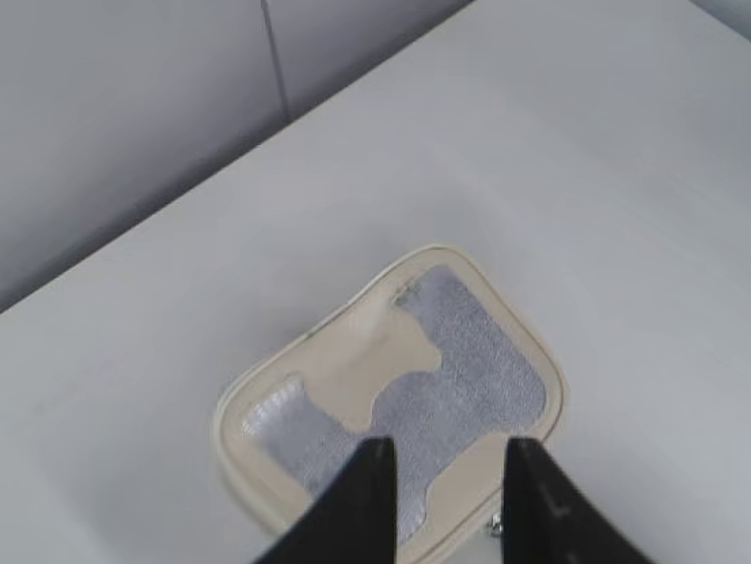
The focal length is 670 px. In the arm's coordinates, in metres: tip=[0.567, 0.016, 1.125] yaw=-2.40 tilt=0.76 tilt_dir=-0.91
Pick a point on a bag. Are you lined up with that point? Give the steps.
Bag: at (394, 354)
Spot straight below the gripper: (393, 550)
Gap right in the image ≈ -0.007 m
Gap up in the image ≈ 0.097 m
Image right, in the arm's axes = (cos(yaw), sin(yaw)) = (cos(-2.40), sin(-2.40)) = (-0.737, -0.675)
Image up, in the arm's axes = (-sin(yaw), cos(yaw)) = (0.675, -0.737)
Move = gap right · image right + gap up · image up = -0.007 · (-0.737, -0.675) + 0.097 · (0.675, -0.737) = (0.071, -0.067) m
New position = tip + move = (0.567, 0.016) + (0.071, -0.067) = (0.638, -0.051) m
Length of the move = √(0.071² + (-0.067)²) = 0.098 m
Lined up (within 0.02 m)? 0.098 ≥ 0.02, so no
